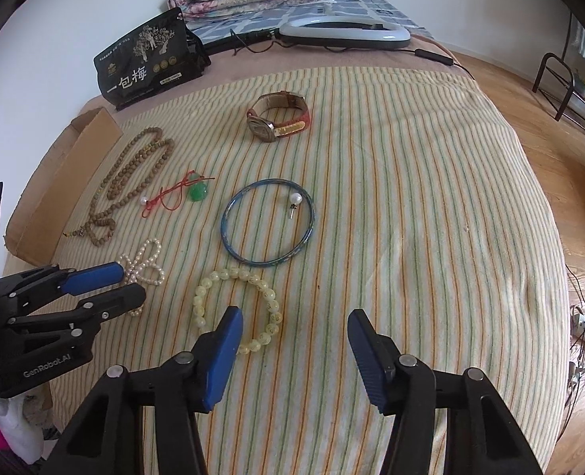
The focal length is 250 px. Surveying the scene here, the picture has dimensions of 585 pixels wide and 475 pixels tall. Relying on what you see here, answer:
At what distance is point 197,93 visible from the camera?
0.962ft

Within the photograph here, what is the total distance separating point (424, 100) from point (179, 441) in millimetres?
319

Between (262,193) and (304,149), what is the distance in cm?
5.6

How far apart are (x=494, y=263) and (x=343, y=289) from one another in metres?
0.12

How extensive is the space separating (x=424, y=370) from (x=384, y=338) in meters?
0.02

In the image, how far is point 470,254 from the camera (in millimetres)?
138

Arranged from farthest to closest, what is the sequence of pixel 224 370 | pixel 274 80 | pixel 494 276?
1. pixel 274 80
2. pixel 494 276
3. pixel 224 370

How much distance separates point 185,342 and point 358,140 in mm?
210

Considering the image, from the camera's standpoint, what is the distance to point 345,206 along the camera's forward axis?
170mm

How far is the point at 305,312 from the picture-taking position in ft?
0.47

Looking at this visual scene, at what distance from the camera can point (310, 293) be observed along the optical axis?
0.482 feet

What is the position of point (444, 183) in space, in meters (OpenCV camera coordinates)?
(0.122, -0.045, 0.165)

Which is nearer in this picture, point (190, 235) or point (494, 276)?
point (494, 276)

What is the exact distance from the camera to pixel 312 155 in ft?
0.64

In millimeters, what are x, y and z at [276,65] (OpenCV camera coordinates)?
(-24, -265, 307)

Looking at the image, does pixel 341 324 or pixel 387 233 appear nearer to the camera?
pixel 341 324

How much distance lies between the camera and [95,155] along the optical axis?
0.858 ft

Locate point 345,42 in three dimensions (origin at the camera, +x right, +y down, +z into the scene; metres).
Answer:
(0.083, -0.306, 0.284)

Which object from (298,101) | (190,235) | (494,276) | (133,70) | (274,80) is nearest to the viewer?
(494,276)

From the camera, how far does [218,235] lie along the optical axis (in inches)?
7.00

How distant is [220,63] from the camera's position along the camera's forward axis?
36.2cm

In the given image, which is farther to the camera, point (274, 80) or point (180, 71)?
point (180, 71)
